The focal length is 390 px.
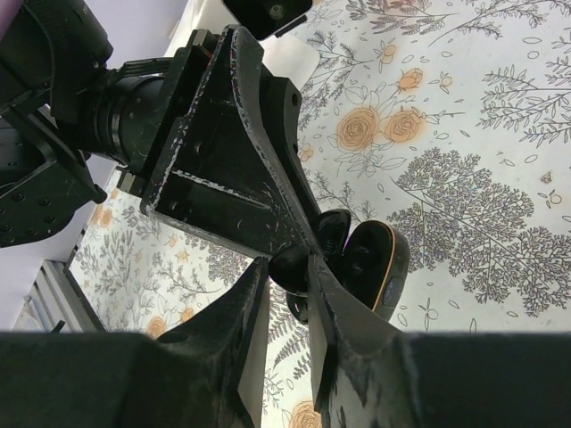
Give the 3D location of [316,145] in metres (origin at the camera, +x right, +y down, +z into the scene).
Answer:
(0.028, -0.061, 0.347)

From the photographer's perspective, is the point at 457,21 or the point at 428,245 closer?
the point at 428,245

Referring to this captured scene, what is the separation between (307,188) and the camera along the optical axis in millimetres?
200

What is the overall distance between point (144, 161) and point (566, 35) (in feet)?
0.88

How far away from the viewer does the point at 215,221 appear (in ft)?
0.59

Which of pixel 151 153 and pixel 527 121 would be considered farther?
pixel 527 121

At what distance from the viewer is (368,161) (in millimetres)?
309

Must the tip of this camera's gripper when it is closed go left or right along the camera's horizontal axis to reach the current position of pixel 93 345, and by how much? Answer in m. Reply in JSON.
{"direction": "left", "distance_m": 0.018}

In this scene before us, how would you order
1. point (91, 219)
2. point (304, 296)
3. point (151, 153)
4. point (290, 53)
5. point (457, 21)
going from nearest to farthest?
point (304, 296) < point (151, 153) < point (457, 21) < point (290, 53) < point (91, 219)

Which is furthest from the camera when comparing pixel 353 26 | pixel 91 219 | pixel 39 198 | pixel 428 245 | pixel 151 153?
pixel 91 219

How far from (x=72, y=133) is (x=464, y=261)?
0.844 feet

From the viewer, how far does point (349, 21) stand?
36.0cm

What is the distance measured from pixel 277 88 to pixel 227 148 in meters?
0.06

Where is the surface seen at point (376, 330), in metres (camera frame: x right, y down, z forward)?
(0.019, 0.024, 0.078)

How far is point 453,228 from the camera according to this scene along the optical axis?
25.4cm

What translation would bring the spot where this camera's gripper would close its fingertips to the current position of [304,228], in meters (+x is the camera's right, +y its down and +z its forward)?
(0.007, -0.014, 0.013)

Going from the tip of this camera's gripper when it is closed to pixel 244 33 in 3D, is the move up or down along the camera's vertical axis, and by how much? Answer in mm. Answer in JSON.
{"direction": "up", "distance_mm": 106}

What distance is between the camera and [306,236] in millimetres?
160

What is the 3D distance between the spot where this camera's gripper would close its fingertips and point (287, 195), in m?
0.03

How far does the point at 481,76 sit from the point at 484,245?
0.12 metres

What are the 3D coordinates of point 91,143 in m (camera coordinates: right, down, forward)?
(-0.117, -0.043, 0.234)

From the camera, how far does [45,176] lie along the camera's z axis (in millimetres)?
221

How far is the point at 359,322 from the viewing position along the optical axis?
0.08 meters

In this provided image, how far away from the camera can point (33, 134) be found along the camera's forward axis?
0.702ft

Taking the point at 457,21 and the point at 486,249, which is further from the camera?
the point at 457,21

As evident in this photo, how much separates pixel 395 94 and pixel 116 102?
20.8 centimetres

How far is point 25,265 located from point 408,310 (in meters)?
0.65
